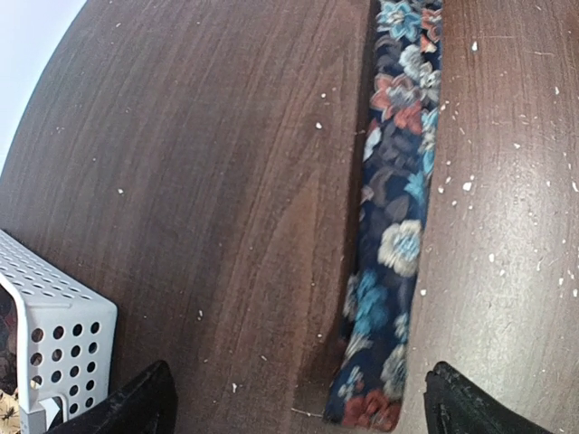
[request] If I'm looking through this camera, how far away is the spot at pixel 308,141?
A. 17.1 centimetres
B. 7.3 centimetres
C. 11.2 centimetres
[reply] A
[request] Could you work out the distance between the spot at pixel 117,129 and the spot at pixel 253,196?
A. 22.2 centimetres
B. 14.7 centimetres
C. 9.7 centimetres
[reply] B
[request] how far away is the spot at pixel 253,196 from the camera in this shot
A. 9.7 centimetres
B. 30.9 centimetres
C. 55.2 centimetres
D. 17.3 centimetres
[reply] D
[request] how far away is the spot at pixel 485,144 from the camera in this shot
A. 6.8 centimetres
B. 31.8 centimetres
C. 68.9 centimetres
D. 14.7 centimetres
[reply] D
[request] is the spot at pixel 493,159 further away than 34 centimetres from cam
A. No
B. Yes
[reply] A
[request] Not the pixel distance, the real one: how far is the spot at pixel 363,341 from the spot at pixel 493,159?
A. 12.2 centimetres
B. 18.7 centimetres
C. 28.8 centimetres
D. 44.2 centimetres
[reply] A
[request] How far does the spot at pixel 117,129 lie from the point of view of this shot?
A. 13.9 centimetres
B. 8.9 centimetres
C. 21.5 centimetres
[reply] C
